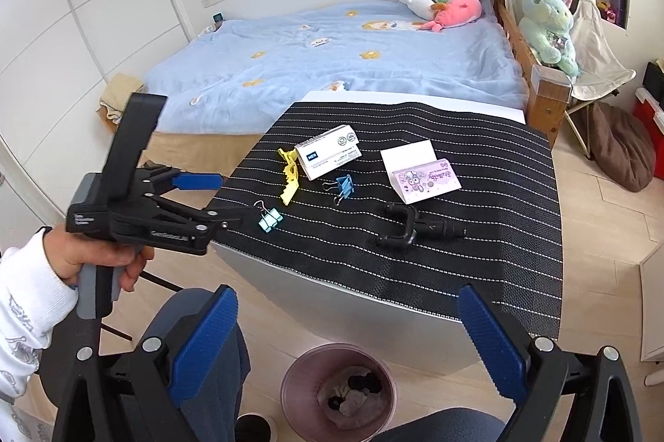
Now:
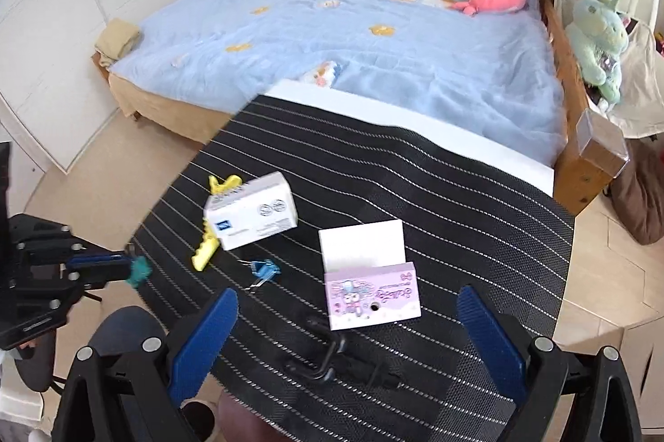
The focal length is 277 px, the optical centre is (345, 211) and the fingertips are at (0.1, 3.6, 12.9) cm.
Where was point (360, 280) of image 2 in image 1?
[416, 170]
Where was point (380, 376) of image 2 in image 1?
[450, 227]
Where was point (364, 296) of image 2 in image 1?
[421, 179]
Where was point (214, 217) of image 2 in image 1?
[305, 150]
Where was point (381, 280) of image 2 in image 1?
[429, 168]
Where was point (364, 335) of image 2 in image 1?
[427, 212]
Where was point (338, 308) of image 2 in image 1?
[407, 188]
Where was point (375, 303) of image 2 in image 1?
[430, 182]
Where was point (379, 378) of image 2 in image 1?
[450, 228]
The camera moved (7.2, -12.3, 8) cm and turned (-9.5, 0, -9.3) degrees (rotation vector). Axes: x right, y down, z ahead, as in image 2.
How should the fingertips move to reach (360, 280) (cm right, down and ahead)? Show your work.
Same point in image 1: (416, 170)
Lens distortion: small
With the camera's turn undone = (416, 170) rotated by (9.5, 0, 9.3) degrees = (428, 134)
Shift in y = 134 - 280 = -146 px
Pixels from centre = 134 - 211 = -77 px
Depth = (focal length * move down - pixels from centre * move ahead) / shift = (277 * (-12.3) - (-77) * 8) / (-146) = (-3407.1 - (-616)) / (-146) = -2791.1 / (-146) = 19.1 cm
Right of the camera ≈ 1.1 cm
Down from the camera ≈ 4.9 cm
From the fingertips = (right, down, depth) - fingertips = (1.1, 4.9, 19.1) - (0.1, 3.6, 12.9) = (1.0, 1.3, 6.2) cm
Is that point where the fingertips would close? no
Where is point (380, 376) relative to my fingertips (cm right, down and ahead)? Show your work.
Same point in image 1: (450, 227)
Lens distortion: too large to triangulate
Depth by eye ≈ 16.7 cm
Right of the camera ≈ 2.4 cm
Down from the camera ≈ 11.6 cm
From the fingertips = (right, down, depth) - fingertips = (2.4, 11.6, 16.7) - (0.1, 3.6, 12.9) = (2.3, 8.0, 3.8) cm
Is that point where the fingertips would close? no
